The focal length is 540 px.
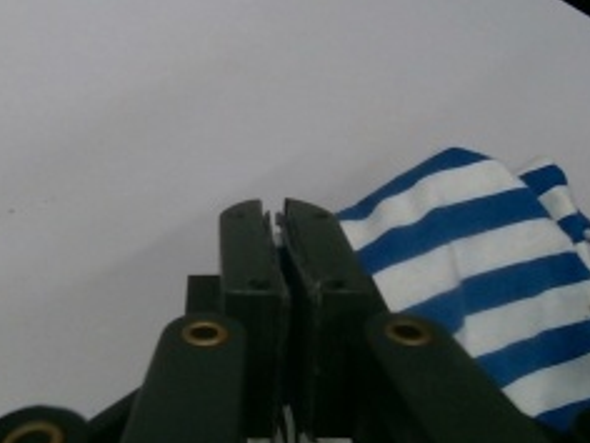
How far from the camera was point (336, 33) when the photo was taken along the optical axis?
0.345m

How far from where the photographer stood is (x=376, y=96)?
1.044ft

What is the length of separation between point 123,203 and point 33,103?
0.244 feet

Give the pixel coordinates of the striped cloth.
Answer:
[498, 279]

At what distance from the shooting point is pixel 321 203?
10.23 inches

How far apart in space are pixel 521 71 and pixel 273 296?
1.123 ft

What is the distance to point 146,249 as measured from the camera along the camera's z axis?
0.721ft

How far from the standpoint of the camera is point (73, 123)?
24.8 centimetres

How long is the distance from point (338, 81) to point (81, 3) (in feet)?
0.517

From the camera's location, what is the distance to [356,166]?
0.919ft

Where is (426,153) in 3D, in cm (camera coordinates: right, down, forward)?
(6.8, -3.6, 30.0)

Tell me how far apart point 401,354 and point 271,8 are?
1.032 ft

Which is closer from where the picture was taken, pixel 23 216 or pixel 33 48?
pixel 23 216

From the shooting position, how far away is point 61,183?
22.6 cm

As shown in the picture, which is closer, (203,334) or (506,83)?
(203,334)

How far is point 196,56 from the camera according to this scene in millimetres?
299

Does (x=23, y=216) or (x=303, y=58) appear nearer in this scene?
(x=23, y=216)

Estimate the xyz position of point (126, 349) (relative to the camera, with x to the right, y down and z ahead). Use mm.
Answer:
(-62, 47, 194)
